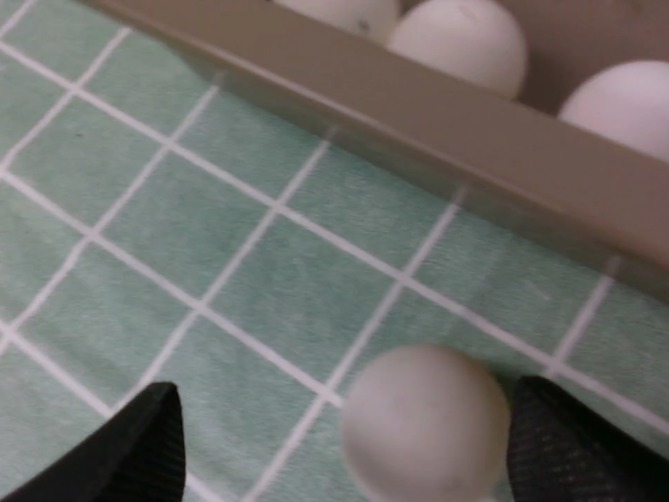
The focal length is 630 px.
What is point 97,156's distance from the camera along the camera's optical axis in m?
0.214

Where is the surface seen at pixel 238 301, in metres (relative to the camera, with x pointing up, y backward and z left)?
(-0.015, -0.185, 0.028)

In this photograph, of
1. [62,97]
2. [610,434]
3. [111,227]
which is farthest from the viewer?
[62,97]

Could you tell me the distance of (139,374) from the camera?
181 mm

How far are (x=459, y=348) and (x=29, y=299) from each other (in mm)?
132

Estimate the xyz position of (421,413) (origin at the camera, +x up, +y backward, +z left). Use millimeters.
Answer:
(-34, -131, -18)

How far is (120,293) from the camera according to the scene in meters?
0.192

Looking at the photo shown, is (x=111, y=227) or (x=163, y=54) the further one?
(x=163, y=54)

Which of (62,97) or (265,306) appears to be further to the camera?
(62,97)

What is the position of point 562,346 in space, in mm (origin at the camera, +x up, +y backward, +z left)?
(-25, -166, -59)

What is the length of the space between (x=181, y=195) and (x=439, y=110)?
0.126m

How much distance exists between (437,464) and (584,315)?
65 mm

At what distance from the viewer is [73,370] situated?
0.185m

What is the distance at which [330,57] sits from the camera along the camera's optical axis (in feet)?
0.331

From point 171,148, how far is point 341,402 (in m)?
0.102

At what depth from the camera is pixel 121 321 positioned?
0.619 feet

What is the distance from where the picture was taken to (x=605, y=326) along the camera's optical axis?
0.166 m

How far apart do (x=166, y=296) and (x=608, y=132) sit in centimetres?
12.8

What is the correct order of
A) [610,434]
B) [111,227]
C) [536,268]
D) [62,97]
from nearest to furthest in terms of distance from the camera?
[610,434], [536,268], [111,227], [62,97]

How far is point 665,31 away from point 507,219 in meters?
0.079

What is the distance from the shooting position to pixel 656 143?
143 mm

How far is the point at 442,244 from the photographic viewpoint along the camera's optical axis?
0.182 metres
